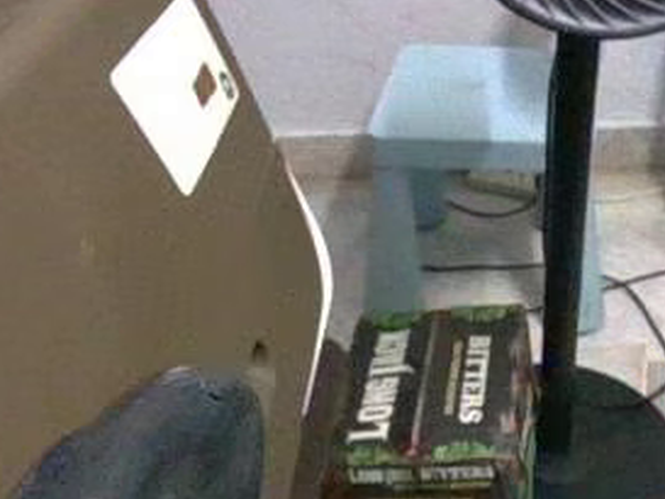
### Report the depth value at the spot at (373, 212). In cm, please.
122.9 cm

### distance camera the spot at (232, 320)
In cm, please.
38.1 cm

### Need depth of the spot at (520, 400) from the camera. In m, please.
0.944 m

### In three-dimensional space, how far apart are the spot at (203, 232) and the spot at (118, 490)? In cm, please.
30.6 cm

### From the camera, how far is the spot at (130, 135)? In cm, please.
35.0 cm

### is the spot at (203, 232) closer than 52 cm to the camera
Yep

